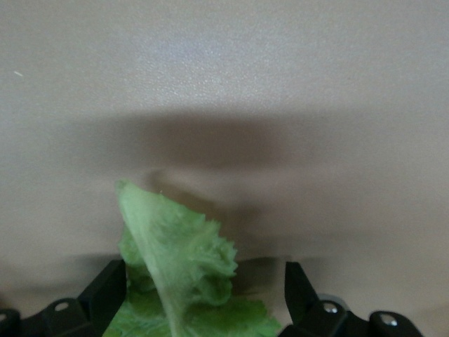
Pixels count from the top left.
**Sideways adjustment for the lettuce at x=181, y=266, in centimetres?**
1.1 centimetres to the left.

